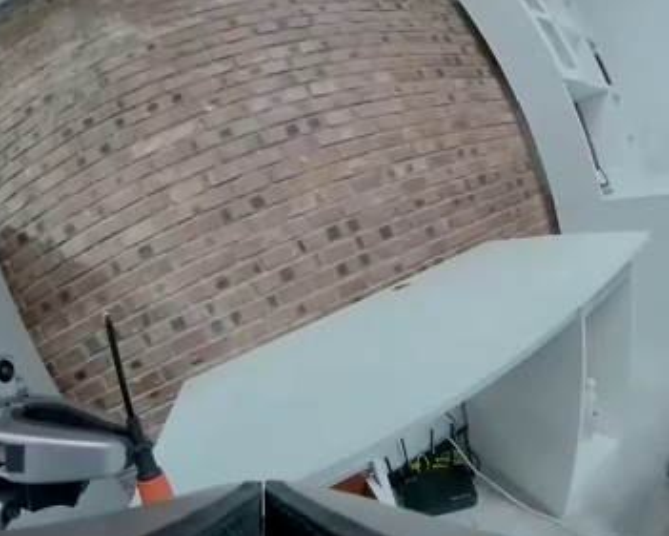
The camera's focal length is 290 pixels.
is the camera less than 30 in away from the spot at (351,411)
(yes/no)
Yes.
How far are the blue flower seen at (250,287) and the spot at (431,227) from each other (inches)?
Blue flower not found.
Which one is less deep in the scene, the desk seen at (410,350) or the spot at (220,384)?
The desk seen at (410,350).
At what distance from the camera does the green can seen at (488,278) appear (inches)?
Not visible.
